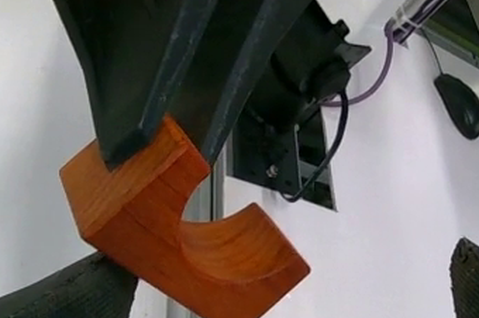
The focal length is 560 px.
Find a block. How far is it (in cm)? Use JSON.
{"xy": [231, 266], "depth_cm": 14.6}
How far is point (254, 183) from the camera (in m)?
0.520
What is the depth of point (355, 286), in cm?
53.7
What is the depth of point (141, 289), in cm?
40.9
